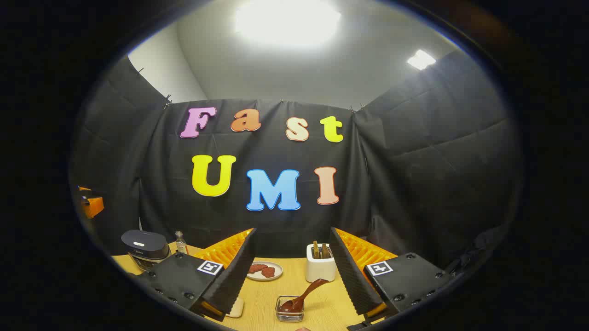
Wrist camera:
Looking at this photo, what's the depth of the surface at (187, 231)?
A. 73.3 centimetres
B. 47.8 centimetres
A

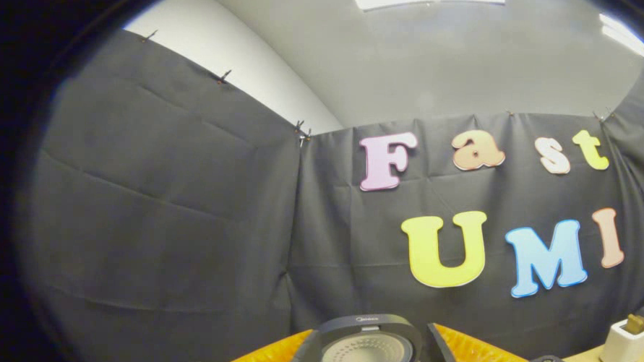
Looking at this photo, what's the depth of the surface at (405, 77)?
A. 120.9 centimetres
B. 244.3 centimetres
B

